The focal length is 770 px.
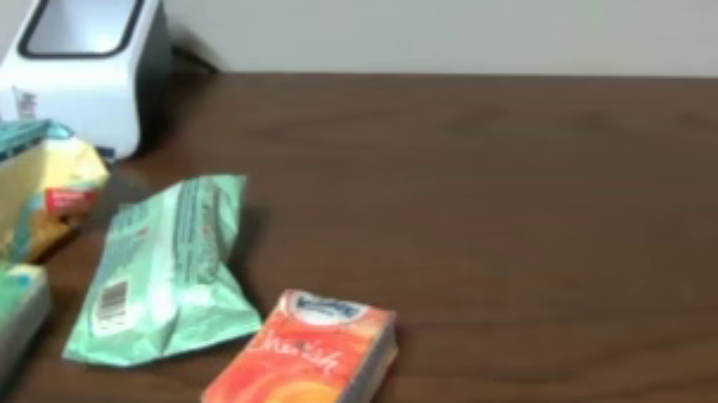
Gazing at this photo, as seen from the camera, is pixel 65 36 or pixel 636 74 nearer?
pixel 65 36

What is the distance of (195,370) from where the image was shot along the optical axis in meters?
0.344

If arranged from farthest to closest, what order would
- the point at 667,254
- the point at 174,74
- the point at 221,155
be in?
1. the point at 174,74
2. the point at 221,155
3. the point at 667,254

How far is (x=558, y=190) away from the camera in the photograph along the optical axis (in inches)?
17.64

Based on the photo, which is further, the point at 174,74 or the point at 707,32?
the point at 174,74

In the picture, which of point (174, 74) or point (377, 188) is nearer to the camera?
point (377, 188)

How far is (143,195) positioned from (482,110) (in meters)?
0.237

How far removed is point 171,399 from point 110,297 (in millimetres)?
54

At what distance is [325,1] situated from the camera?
58.5 centimetres

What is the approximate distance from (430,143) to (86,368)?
256 millimetres

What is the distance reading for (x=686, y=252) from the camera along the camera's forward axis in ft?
1.280

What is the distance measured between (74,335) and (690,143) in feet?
1.257

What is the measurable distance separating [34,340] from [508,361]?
0.713 feet

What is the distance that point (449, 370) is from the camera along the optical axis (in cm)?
33.1

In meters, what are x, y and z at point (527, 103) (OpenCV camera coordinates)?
(0.123, -0.072, 0.551)

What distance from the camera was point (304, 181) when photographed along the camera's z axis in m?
0.476

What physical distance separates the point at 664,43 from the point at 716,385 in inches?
13.11

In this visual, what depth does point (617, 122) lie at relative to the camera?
20.41 inches

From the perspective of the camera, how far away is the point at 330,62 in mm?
611

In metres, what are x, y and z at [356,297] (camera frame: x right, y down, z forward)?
(0.000, 0.047, 0.379)

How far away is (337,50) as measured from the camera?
0.605 meters

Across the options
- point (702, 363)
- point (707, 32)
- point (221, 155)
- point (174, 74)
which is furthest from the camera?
point (174, 74)

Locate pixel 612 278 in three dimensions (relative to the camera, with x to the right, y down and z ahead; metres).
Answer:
(0.128, 0.039, 0.377)
